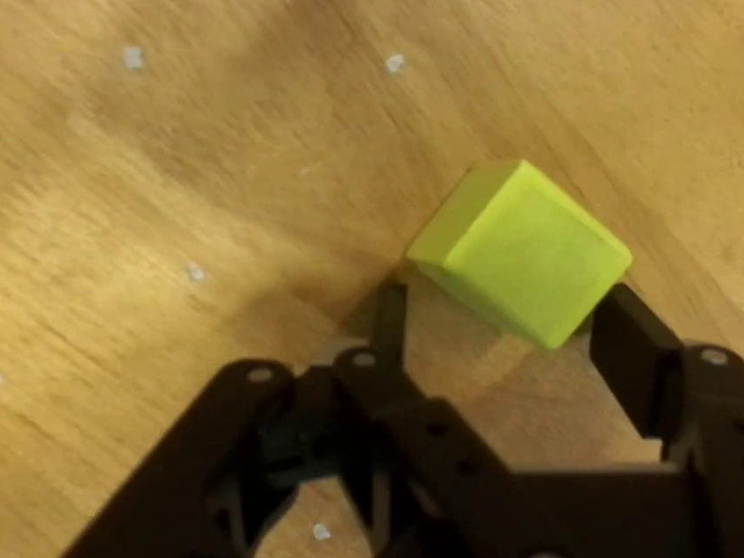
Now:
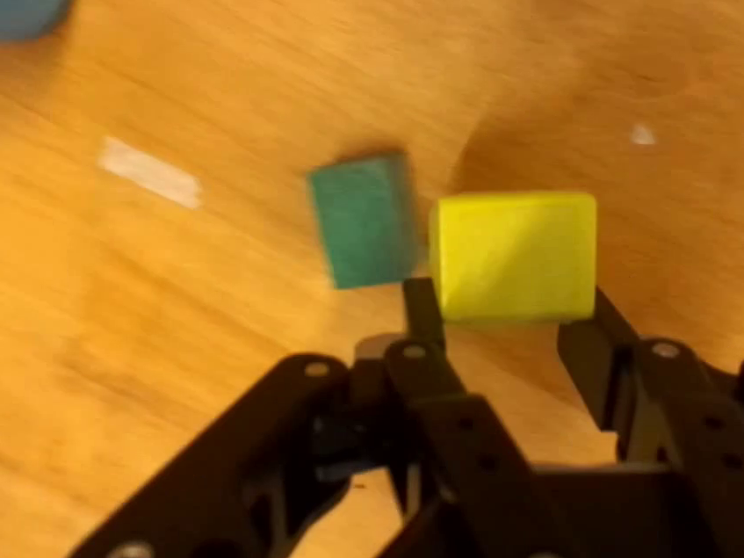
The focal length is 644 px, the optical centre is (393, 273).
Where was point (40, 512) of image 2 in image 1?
out of view
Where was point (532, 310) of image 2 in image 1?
moved
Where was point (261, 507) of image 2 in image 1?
on the gripper
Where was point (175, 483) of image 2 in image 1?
on the gripper
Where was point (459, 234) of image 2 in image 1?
moved
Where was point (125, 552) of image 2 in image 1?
on the gripper
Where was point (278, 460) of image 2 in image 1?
on the gripper
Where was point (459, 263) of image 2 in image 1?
moved
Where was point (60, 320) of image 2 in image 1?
out of view
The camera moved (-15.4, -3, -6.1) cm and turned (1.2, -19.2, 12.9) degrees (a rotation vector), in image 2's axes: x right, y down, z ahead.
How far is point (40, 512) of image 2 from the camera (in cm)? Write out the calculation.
Same point in image 1: out of view, so can't triangulate
Depth by eye ≈ 29.9 cm
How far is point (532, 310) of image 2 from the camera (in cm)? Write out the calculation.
Same point in image 1: it moved, so can't triangulate
Depth by eye ≈ 14.7 cm
